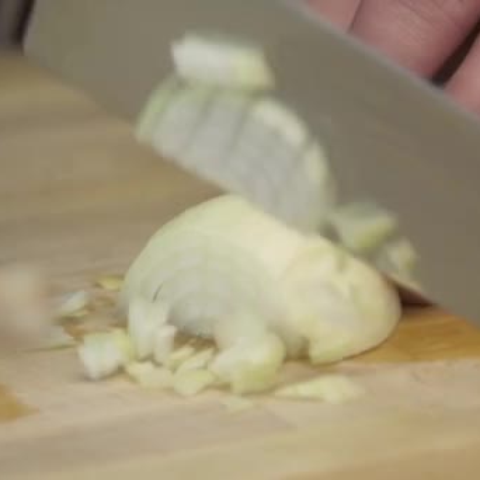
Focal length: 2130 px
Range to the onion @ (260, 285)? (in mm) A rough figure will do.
507 mm.
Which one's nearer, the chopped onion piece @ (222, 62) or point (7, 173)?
The chopped onion piece @ (222, 62).
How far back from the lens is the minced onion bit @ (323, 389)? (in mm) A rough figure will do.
482 mm.
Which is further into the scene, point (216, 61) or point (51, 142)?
Point (51, 142).
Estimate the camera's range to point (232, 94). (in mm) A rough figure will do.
460 mm.
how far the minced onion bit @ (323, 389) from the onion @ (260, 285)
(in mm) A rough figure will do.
37 mm.
